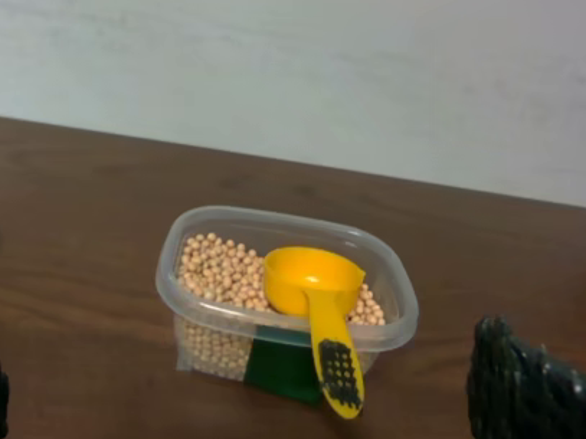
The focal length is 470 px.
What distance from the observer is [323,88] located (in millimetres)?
592

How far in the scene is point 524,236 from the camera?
0.588 metres

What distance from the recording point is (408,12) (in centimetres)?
55.8

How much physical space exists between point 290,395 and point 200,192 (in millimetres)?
268

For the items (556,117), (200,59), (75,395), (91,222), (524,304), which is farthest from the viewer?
(556,117)

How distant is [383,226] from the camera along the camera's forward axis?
1.754 feet

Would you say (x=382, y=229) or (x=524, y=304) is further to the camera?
(x=382, y=229)

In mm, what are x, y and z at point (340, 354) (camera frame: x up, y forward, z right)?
(-65, 230, 22)

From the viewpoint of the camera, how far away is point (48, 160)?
491 millimetres

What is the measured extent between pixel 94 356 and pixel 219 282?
94 mm

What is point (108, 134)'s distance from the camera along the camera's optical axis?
58.3 cm

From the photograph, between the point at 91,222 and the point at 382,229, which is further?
the point at 382,229

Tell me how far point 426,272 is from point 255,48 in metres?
0.320

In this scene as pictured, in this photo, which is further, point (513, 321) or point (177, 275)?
point (513, 321)

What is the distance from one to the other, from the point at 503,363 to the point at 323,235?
0.264m

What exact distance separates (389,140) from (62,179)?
1.344 feet

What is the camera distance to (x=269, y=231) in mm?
345

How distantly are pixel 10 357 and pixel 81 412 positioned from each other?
6.3 cm

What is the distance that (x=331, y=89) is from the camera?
1.949ft

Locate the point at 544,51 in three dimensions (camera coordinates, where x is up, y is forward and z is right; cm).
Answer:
(20.1, 59.8, 29.6)

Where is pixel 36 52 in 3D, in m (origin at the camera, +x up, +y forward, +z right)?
(0.205, 0.529, -0.313)

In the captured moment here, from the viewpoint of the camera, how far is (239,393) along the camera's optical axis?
294mm

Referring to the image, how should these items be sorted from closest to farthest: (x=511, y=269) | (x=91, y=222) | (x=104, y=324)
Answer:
(x=104, y=324) < (x=91, y=222) < (x=511, y=269)
